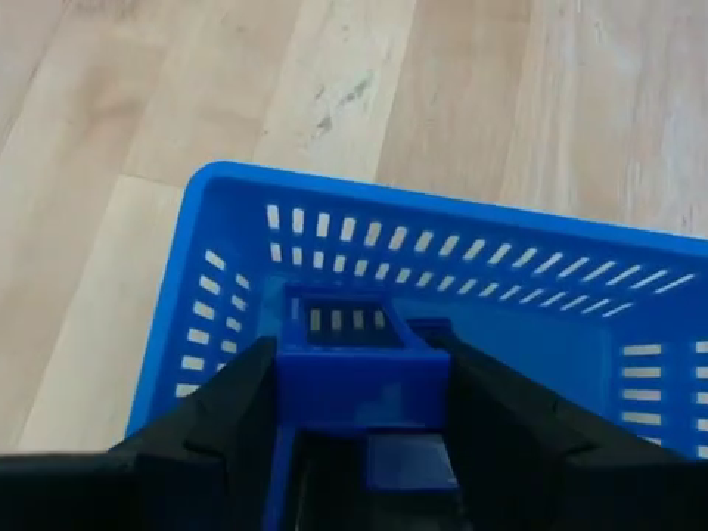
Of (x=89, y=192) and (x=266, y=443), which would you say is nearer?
(x=266, y=443)

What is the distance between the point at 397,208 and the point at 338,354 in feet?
0.130

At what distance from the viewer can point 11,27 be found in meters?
0.181

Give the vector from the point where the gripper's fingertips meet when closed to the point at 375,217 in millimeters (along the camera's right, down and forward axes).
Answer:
(5, -32, 11)

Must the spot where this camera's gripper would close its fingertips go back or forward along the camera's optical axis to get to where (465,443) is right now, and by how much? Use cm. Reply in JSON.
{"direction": "back", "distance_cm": 2.2}

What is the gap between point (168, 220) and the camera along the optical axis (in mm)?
172

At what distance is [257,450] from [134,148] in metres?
0.142

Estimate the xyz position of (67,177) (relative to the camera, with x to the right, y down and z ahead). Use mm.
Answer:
(-109, -33, 171)

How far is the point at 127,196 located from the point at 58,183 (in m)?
0.027

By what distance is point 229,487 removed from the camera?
0.061 meters

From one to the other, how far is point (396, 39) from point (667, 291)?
0.133 metres

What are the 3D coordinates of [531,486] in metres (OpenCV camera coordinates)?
(0.024, 0.030, 0.067)

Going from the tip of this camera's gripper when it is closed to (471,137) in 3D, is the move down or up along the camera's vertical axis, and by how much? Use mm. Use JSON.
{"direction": "up", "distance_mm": 69}

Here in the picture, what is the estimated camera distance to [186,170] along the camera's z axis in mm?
176

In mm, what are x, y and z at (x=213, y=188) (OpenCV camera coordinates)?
(-36, -20, 118)

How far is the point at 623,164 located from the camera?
0.193 metres

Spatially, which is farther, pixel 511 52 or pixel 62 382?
pixel 511 52

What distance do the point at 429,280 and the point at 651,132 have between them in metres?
0.115

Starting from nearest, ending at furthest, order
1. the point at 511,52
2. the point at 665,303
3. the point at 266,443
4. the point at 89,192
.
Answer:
the point at 266,443, the point at 665,303, the point at 89,192, the point at 511,52

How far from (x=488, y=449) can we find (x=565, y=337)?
109mm

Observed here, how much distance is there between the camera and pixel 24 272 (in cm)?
16.2

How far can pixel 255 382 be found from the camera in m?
0.079

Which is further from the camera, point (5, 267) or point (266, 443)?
point (5, 267)

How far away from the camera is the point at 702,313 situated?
0.141m

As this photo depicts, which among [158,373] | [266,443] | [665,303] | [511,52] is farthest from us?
[511,52]

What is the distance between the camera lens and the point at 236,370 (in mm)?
84

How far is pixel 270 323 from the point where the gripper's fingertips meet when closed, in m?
0.063
